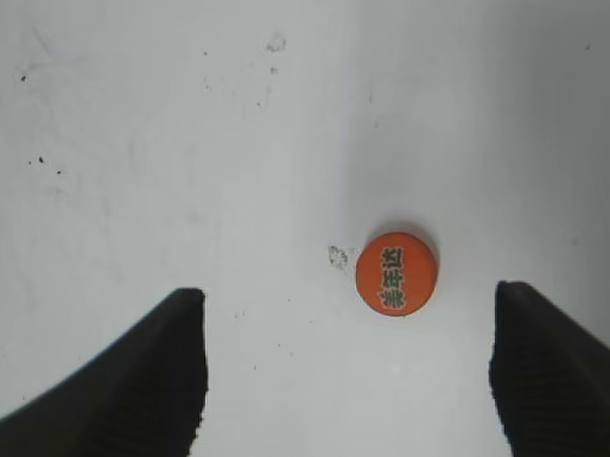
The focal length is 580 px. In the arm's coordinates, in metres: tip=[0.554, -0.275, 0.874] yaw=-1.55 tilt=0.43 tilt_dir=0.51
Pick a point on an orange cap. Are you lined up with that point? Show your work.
Orange cap: at (396, 268)
Where the gripper would land: (396, 268)
Gap right in the image ≈ 0.000 m
Gap up in the image ≈ 0.000 m
Image right, in the arm's axes = (cos(yaw), sin(yaw)) = (cos(-1.55), sin(-1.55)) = (0.021, -1.000)
Image up, in the arm's axes = (-sin(yaw), cos(yaw)) = (1.000, 0.021)
Move = gap right * image right + gap up * image up = 0.000 * (0.021, -1.000) + 0.000 * (1.000, 0.021) = (0.000, 0.000) m
Target = tip + move = (0.554, -0.275) + (0.000, 0.000) = (0.554, -0.275) m
Length of the move = sqrt(0.000^2 + 0.000^2) = 0.000 m
Lined up (within 0.02 m)? 0.000 < 0.02, so yes
